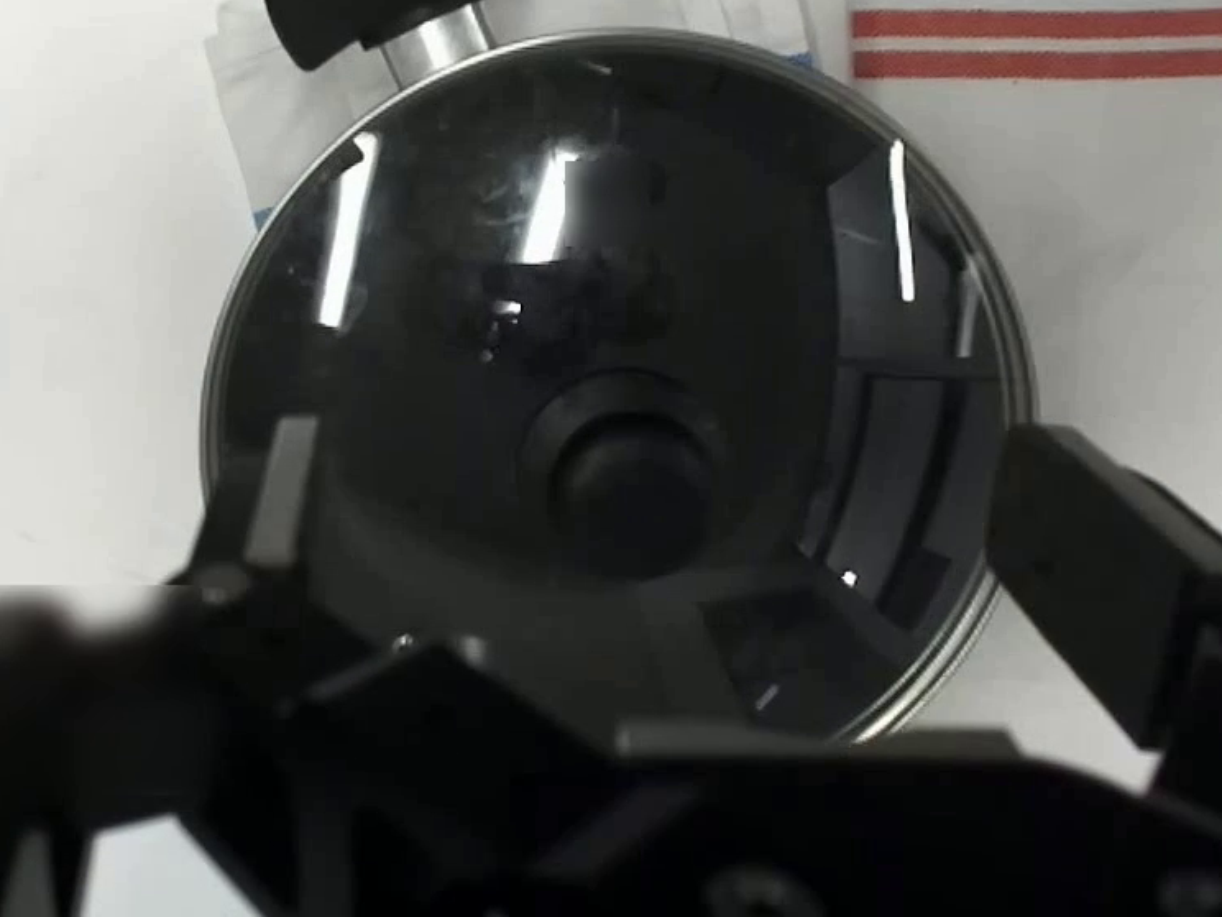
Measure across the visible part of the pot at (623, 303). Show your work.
True span ≈ 23.6 cm
Edges: (315, 164), (983, 617)
Span in the image = √((983 - 315)² + (617 - 164)²) = 807 px
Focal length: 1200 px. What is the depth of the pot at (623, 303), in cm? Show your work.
Depth = focal length · true span / span in the image = 1200 · 23.6 / 807 = 35.1 cm
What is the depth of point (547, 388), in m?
0.36
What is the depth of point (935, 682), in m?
0.35
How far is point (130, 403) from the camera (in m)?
0.49
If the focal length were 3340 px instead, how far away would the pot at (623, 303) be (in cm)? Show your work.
Depth = focal length · true span / span in the image = 3340 · 23.6 / 807 = 97.7 cm
